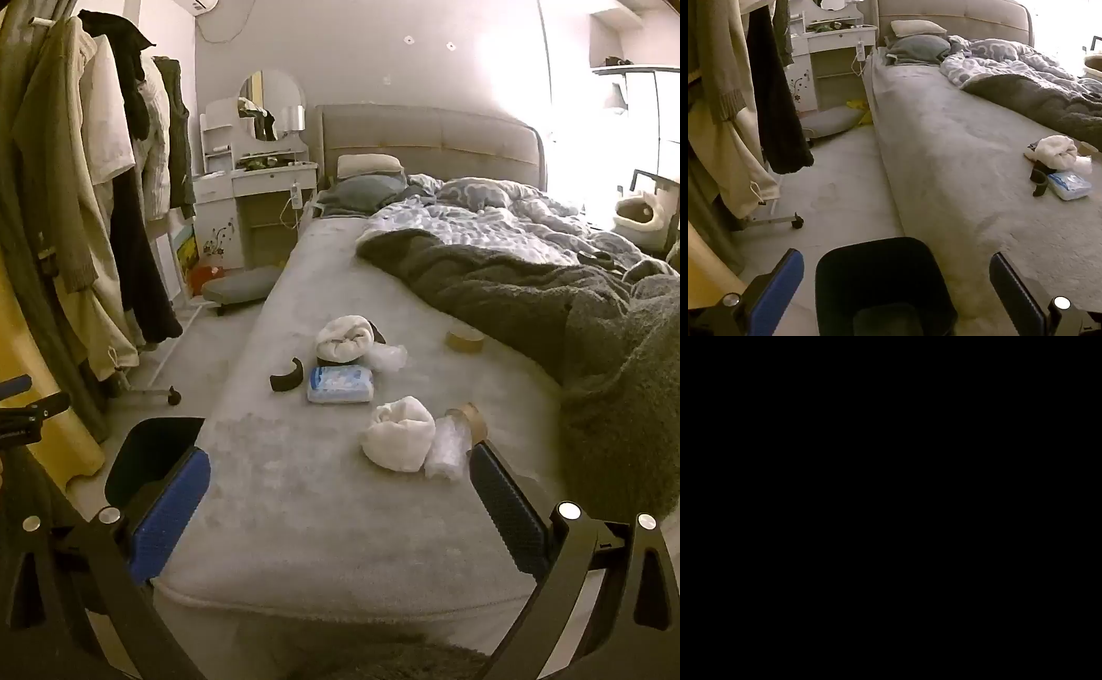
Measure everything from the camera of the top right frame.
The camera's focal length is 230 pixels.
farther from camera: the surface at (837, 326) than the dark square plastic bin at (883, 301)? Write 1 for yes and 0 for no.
0

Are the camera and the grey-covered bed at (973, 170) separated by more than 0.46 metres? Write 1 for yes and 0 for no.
0

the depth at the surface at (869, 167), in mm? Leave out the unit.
1119

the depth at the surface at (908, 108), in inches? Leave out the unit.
26.7

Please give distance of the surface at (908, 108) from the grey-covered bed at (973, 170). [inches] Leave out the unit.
14.8

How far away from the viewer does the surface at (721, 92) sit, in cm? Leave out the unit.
29.2

